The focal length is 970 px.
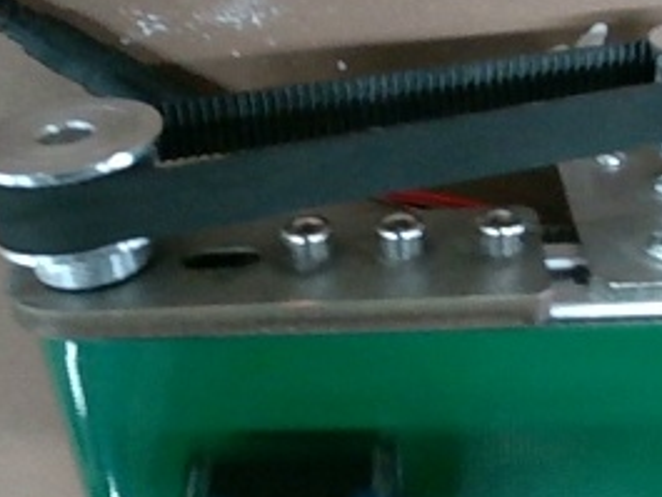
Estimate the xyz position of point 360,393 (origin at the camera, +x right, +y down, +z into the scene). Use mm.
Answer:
(5, 22, 148)

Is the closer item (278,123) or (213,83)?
(278,123)

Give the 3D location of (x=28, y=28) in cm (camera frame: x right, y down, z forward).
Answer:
(-5.8, -4.2, 18.9)

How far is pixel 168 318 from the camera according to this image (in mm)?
142

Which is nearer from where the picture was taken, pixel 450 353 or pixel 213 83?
pixel 450 353

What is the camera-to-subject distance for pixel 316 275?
0.471ft

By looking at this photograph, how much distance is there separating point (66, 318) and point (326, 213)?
0.04 metres

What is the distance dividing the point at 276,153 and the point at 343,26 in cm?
6.1

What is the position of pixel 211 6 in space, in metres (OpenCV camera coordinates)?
(-0.023, -0.047, 0.188)

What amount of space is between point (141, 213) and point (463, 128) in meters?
0.05

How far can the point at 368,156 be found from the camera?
0.458 ft

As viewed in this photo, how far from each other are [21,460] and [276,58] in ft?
0.42

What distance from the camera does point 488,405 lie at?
0.15 meters

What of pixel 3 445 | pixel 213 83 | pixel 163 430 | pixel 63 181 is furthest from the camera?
pixel 3 445

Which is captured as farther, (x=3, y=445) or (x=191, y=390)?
(x=3, y=445)

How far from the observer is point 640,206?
0.506 ft

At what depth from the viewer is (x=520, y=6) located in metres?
0.18

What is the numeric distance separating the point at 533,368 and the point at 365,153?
4.1 cm

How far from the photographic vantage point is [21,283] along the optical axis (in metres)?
0.15

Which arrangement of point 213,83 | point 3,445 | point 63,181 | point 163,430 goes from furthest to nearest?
point 3,445 → point 213,83 → point 163,430 → point 63,181

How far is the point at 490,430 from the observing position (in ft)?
0.49

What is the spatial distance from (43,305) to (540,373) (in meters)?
0.07

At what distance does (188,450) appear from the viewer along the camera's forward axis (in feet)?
0.52
